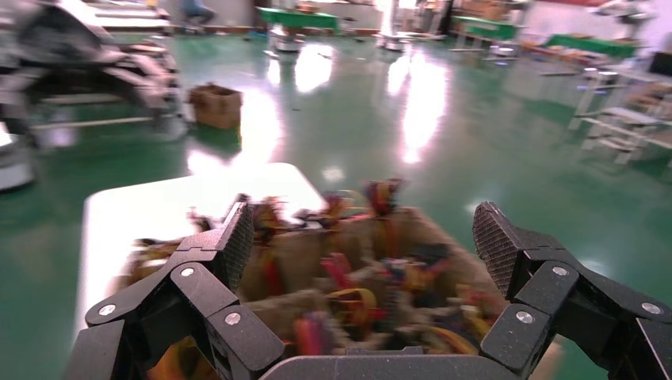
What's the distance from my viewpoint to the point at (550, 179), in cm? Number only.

268.1

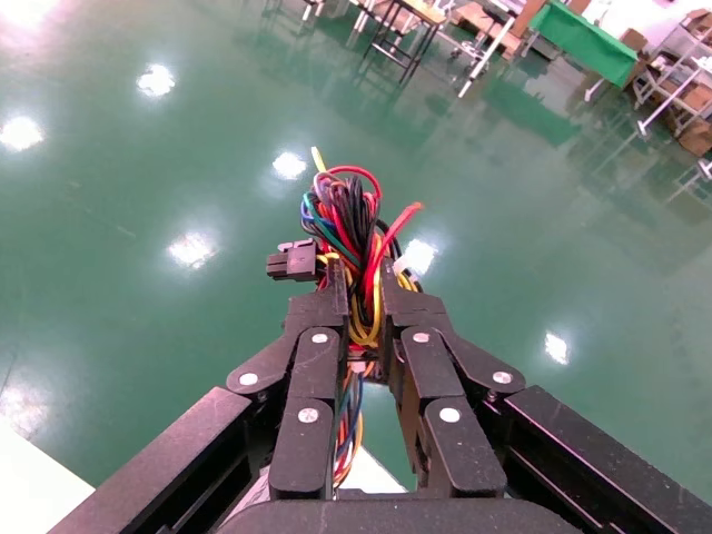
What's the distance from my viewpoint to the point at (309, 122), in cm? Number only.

237.9

